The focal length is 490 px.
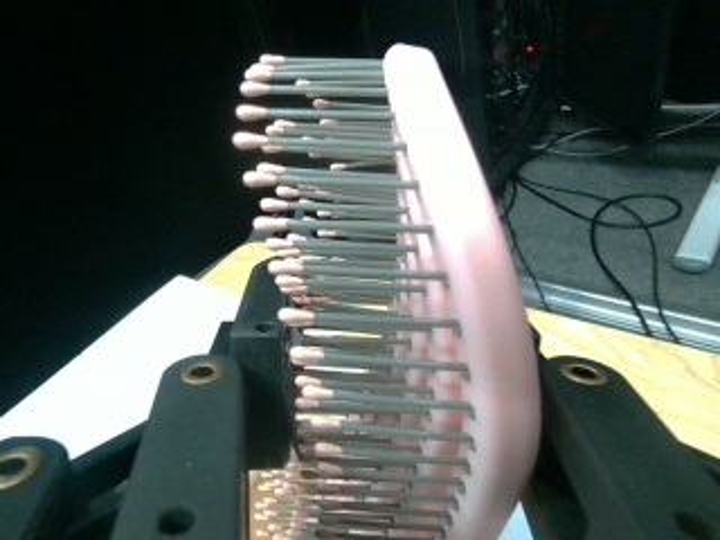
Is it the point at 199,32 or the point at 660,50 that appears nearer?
the point at 199,32

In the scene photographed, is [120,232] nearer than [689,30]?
Yes

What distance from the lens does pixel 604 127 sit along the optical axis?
166.2cm

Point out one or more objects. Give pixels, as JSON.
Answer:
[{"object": "hairbrush", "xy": [451, 280]}]

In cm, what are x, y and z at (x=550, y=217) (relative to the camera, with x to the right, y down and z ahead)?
(54.3, -15.3, 146.4)

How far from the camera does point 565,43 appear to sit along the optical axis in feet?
5.426

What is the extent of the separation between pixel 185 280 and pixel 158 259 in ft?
2.655

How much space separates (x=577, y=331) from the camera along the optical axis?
35.2 cm

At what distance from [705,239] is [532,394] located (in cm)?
138.6

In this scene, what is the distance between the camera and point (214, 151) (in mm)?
1276

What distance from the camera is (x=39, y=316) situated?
3.272 feet

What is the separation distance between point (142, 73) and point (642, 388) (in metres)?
1.134

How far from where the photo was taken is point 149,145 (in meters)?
1.121

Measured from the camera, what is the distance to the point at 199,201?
1.267 meters

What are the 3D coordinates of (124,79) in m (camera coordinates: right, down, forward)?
(-0.522, -0.423, 1.037)

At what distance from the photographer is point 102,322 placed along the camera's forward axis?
1124mm

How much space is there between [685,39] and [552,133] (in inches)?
17.51

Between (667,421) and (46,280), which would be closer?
(667,421)
